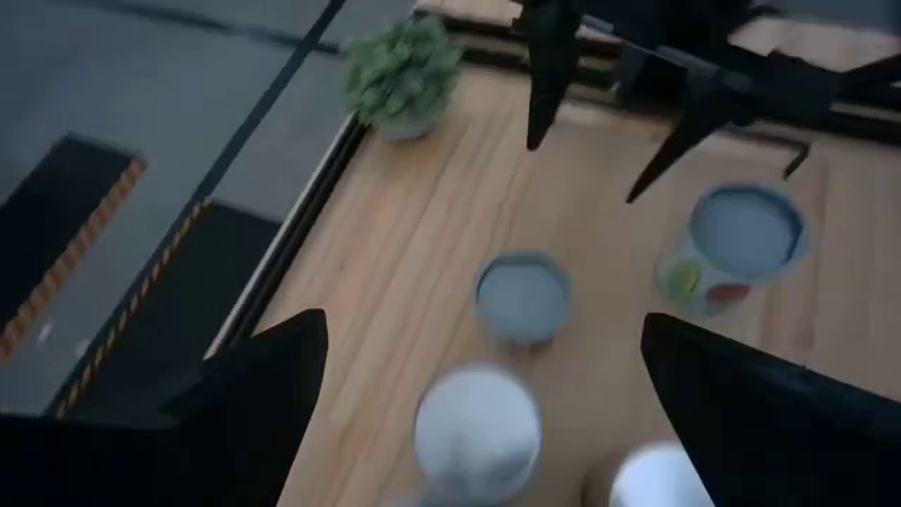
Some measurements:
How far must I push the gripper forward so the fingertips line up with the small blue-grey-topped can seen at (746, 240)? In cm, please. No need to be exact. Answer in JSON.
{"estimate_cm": 17}

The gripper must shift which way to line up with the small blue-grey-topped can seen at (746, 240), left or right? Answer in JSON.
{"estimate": "right"}

